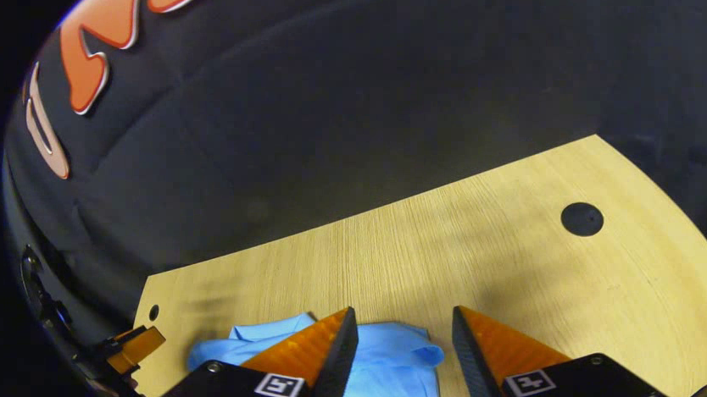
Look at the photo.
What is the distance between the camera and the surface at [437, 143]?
Roughly 28.6 centimeters.
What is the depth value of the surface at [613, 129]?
Somewhere near 25.6 centimeters.
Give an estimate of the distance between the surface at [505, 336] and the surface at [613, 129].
Roughly 40.3 centimeters.
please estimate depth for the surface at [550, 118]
It's about 25.5 centimeters away.
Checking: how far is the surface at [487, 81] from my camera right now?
Maybe 21.9 centimeters.
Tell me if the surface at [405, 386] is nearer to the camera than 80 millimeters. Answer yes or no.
no
